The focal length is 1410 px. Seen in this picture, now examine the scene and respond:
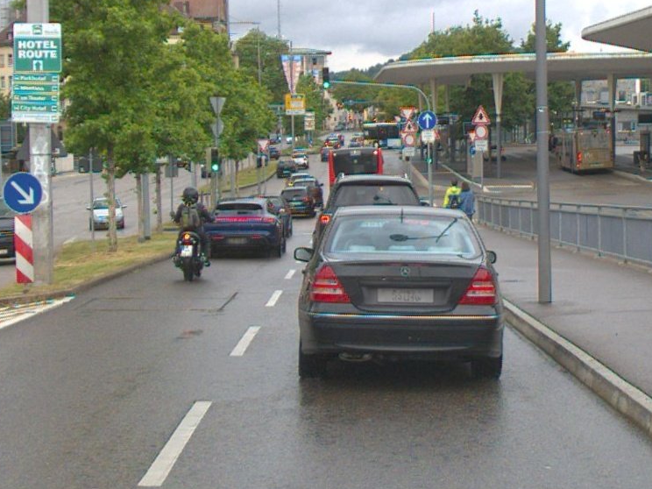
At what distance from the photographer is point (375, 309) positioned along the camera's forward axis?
1073 cm

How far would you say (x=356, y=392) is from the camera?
11.0 m

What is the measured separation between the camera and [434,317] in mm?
10788

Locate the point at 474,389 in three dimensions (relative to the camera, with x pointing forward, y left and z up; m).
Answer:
(11.21, -1.18, -1.09)

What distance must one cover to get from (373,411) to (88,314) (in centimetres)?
884

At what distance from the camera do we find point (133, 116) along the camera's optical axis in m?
33.4

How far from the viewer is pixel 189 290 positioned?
2231 cm

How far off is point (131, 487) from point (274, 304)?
1231 cm

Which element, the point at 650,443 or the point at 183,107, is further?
the point at 183,107

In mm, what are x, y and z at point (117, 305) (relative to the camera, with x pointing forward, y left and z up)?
(19626, 2853, -788)

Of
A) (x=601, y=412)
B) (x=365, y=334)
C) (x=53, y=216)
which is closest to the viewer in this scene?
(x=601, y=412)

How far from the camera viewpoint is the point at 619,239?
25899mm

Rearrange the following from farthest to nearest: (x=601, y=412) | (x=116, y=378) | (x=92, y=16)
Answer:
(x=92, y=16)
(x=116, y=378)
(x=601, y=412)

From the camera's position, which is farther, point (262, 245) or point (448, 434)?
point (262, 245)

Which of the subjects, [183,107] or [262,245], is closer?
[262,245]

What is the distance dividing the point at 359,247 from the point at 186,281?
1312 centimetres

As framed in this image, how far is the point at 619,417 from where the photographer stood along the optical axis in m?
10.3

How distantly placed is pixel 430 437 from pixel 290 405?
5.35ft

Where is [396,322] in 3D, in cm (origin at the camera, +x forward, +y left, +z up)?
(1073, -54, -56)

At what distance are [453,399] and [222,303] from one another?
9461 millimetres

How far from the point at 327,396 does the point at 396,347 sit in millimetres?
651

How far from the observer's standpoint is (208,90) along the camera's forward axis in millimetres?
50556

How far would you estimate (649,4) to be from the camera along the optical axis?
157 ft
